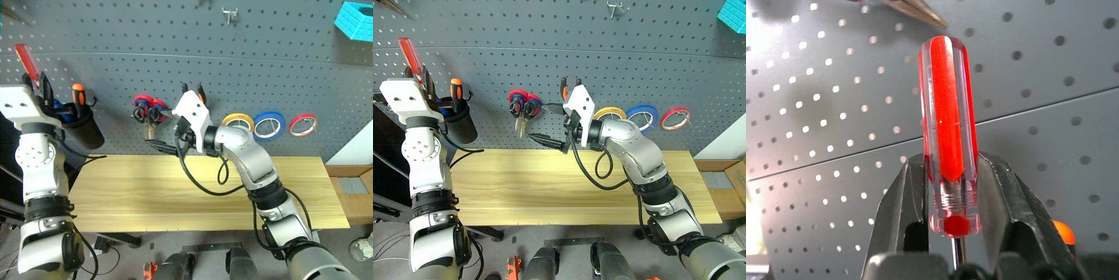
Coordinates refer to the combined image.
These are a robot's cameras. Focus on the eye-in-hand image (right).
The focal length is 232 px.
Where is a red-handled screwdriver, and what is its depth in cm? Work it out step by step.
Location: (948, 117)
Edge pixels: (925, 153), (976, 149)
Apparent size = sqrt((976 - 925)**2 + (153 - 149)**2) = 51 px
True size ~ 2.3 cm
Depth = focal length * true size / apparent size = 232 * 2.3 / 51 = 10.5 cm
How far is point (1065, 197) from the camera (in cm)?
16.4
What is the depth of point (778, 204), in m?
0.242
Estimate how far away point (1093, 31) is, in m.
0.144
